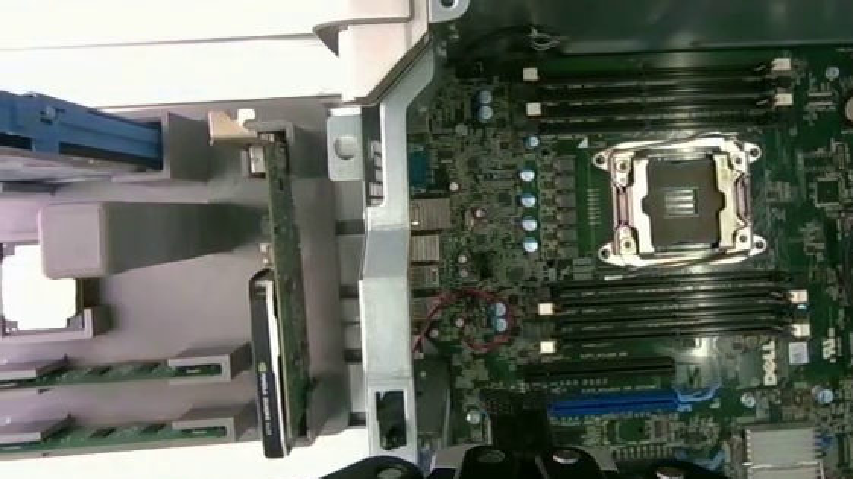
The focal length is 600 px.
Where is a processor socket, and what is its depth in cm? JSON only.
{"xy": [680, 201], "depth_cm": 35.7}
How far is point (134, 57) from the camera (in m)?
0.375
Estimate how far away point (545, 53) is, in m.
0.346
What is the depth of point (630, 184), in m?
0.353
